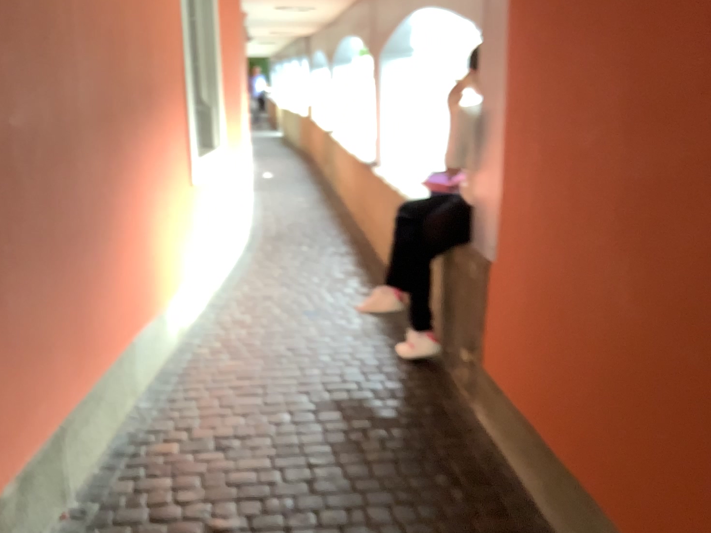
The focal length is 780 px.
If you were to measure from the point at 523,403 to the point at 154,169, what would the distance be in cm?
187

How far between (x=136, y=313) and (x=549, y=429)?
66.8 inches

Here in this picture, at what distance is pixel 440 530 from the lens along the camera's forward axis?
239 cm

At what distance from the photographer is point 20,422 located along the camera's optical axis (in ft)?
6.83

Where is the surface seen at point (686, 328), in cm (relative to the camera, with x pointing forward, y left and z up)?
(171, -70, -13)

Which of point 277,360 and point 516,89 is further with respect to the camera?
point 277,360

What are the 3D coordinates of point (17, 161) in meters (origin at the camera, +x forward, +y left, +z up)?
(2.07, 0.91, 0.28)

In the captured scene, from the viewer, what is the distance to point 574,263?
2.30 m

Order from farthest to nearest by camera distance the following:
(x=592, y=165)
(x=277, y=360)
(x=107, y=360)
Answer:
(x=277, y=360)
(x=107, y=360)
(x=592, y=165)

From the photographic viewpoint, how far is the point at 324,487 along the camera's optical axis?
104 inches

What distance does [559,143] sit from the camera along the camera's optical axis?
2.39 meters

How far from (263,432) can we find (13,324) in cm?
124

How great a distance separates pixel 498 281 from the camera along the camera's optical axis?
3045 mm

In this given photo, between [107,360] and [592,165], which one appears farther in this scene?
[107,360]

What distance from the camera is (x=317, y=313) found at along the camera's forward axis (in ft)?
15.2

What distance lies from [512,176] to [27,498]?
1939 mm

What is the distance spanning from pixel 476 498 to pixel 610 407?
0.69m

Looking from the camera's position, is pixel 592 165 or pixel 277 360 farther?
pixel 277 360

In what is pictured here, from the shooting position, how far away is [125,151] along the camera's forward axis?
304 cm

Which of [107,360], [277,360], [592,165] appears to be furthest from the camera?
[277,360]

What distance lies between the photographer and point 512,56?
2.87 m

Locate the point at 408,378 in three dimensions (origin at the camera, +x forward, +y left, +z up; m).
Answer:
(3.60, -0.24, -0.52)

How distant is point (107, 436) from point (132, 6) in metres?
1.67
